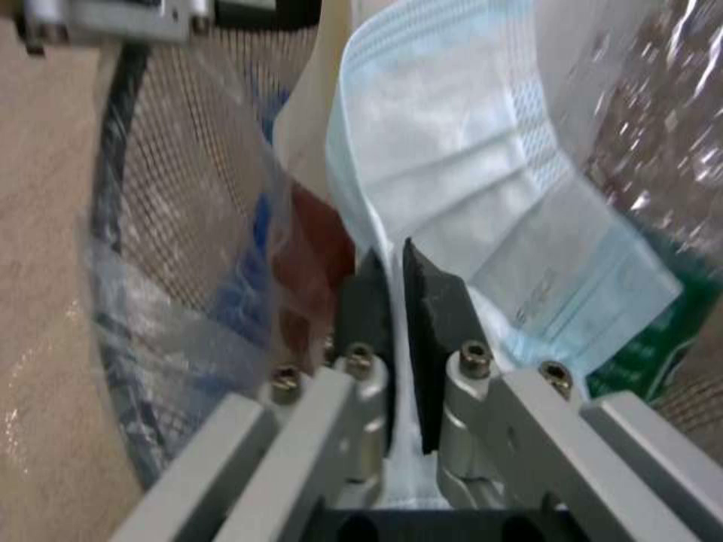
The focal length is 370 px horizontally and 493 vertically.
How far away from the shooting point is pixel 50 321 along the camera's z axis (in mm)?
630

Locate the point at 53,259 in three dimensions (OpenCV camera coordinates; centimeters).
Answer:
(-58.8, -1.2, 69.0)

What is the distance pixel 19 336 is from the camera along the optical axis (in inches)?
24.90

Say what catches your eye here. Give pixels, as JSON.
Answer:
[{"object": "pale blue face mask", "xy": [452, 181]}]

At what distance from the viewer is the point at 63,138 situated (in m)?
0.843

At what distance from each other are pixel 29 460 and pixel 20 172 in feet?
1.788

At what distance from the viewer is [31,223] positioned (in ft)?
2.432

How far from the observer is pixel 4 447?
0.549m

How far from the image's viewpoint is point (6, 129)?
0.907m

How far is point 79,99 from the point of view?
0.894 meters

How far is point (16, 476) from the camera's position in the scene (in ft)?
1.725

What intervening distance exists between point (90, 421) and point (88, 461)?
4.6cm

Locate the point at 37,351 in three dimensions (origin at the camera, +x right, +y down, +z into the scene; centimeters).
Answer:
(-54.7, 10.6, 61.1)

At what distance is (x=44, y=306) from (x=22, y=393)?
0.120 m
